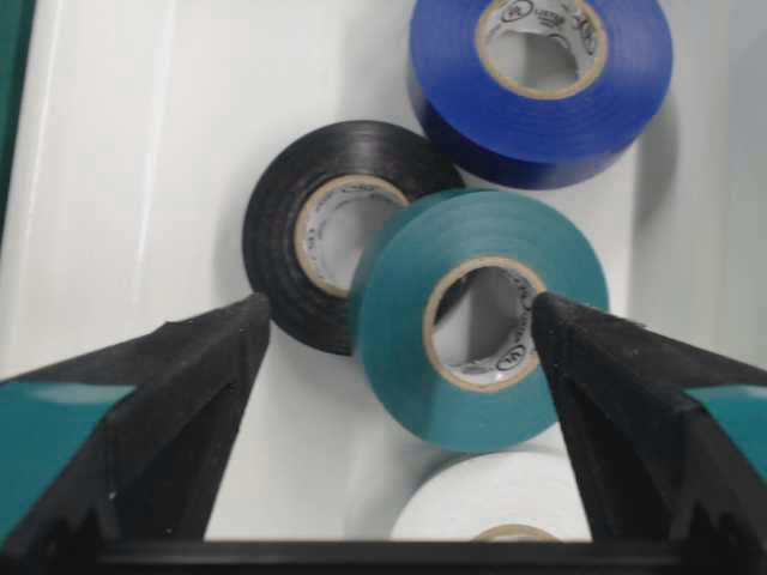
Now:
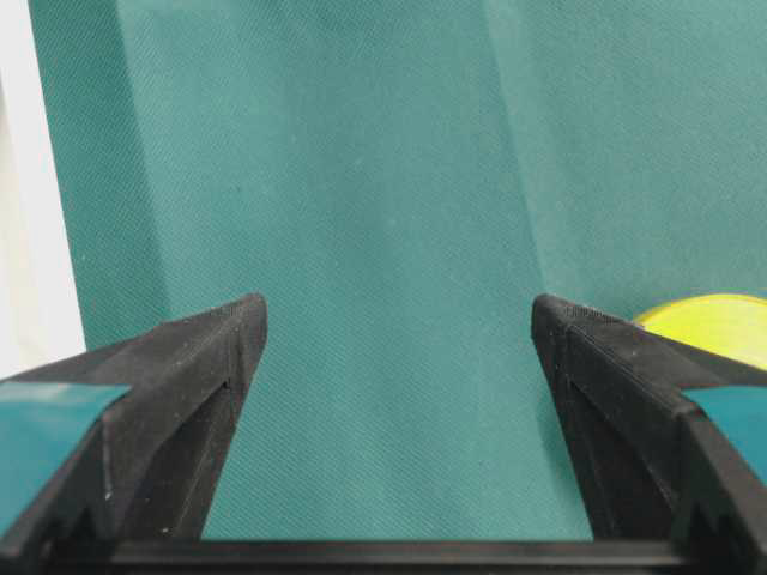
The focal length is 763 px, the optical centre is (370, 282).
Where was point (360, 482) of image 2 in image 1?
out of view
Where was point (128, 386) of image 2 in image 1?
on the gripper
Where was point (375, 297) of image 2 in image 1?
out of view
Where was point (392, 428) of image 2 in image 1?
out of view
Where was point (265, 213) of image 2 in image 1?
out of view
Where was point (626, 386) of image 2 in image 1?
on the gripper
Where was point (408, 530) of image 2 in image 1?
out of view
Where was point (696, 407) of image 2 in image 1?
on the gripper
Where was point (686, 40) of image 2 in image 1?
out of view
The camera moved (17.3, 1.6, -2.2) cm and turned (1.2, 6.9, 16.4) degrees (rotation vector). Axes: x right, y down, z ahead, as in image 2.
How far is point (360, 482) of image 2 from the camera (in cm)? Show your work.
Same point in image 1: out of view, so can't triangulate
Depth by eye ≈ 23.7 cm
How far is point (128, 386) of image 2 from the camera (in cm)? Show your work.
Same point in image 1: it moves with the camera, so can't triangulate
Depth by eye ≈ 10.6 cm
